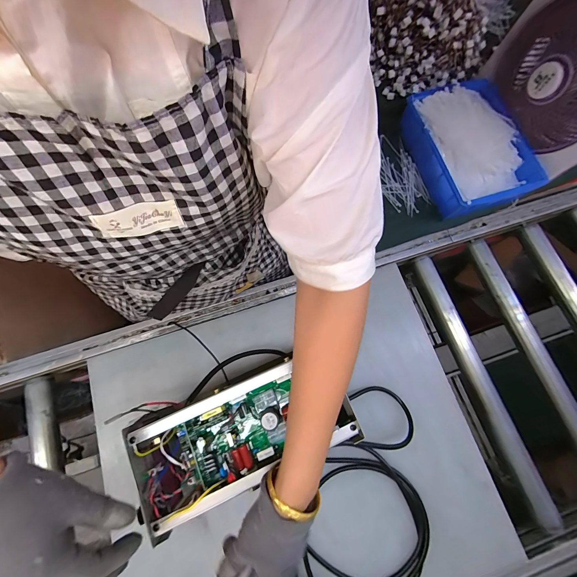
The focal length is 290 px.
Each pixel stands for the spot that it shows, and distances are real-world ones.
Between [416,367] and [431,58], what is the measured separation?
723mm

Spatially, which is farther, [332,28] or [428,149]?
[428,149]

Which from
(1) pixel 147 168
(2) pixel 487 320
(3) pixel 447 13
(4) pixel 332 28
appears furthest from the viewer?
(2) pixel 487 320

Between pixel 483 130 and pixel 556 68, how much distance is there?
5.09 inches

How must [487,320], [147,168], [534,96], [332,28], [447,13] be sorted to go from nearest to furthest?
[332,28], [147,168], [534,96], [447,13], [487,320]

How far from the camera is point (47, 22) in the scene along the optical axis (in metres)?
0.13

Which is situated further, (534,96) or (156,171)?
(534,96)

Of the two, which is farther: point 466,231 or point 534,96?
point 466,231

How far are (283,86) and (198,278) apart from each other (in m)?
0.31

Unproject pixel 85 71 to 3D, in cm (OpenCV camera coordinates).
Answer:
(-11.1, -11.8, 15.6)

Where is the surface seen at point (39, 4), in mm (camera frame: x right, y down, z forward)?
(-110, -125, 126)

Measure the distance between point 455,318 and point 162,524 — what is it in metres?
0.64

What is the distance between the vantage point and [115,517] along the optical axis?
0.28 m

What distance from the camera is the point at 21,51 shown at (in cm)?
14.3

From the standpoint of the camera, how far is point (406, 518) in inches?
20.40

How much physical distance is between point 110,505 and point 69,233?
0.26m

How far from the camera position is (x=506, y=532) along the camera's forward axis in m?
0.51

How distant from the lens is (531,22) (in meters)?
0.55

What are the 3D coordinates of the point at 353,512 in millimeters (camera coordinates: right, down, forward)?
(120, 409, 524)

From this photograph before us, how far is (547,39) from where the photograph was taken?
54.5 cm

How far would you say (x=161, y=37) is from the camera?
149mm

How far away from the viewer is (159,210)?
0.24 metres

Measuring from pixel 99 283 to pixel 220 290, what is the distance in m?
0.18
